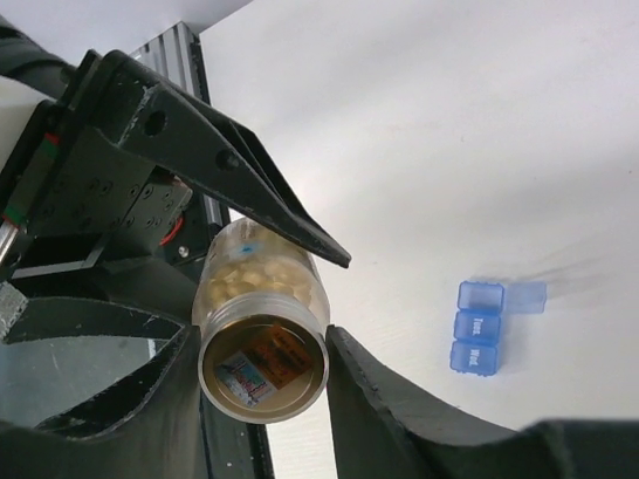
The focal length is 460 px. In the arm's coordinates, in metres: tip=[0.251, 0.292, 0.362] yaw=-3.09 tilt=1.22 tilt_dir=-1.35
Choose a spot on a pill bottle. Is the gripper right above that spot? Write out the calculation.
Pill bottle: at (260, 313)
Going straight down, the gripper lands at: (266, 335)
Offset right in the picture ≈ 0.005 m
Offset up in the picture ≈ 0.004 m
Picture right, in the arm's axes = (cos(yaw), sin(yaw)) = (cos(-3.09), sin(-3.09)) = (-0.999, -0.052)
Picture up, in the arm's axes = (-sin(yaw), cos(yaw)) = (0.052, -0.999)
Move = offset right × picture right + offset up × picture up = 0.005 × (-0.999, -0.052) + 0.004 × (0.052, -0.999) = (-0.005, -0.004) m
Goal = tip + move = (0.251, 0.292) + (-0.005, -0.004) = (0.246, 0.288) m
Distance to move = √((-0.005)² + (-0.004)²) = 0.006 m
Lined up (within 0.02 m)? 0.006 < 0.02, so yes
